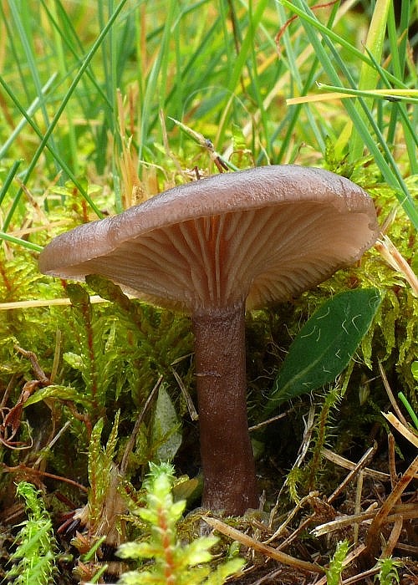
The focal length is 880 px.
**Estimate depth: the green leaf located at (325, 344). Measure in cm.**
11.6

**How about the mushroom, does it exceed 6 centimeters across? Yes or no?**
No.

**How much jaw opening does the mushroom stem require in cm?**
0.6

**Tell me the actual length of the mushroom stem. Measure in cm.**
2.7

